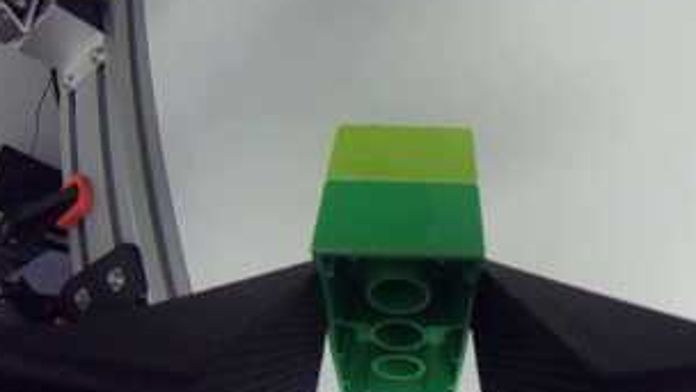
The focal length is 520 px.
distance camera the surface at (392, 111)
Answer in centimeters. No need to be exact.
around 28 cm

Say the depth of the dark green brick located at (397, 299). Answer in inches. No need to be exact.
around 4 in

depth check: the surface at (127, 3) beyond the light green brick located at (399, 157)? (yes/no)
yes

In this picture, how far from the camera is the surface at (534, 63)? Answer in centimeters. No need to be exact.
around 25 cm

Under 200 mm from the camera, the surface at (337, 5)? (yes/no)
no

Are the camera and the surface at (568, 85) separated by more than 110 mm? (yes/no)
yes

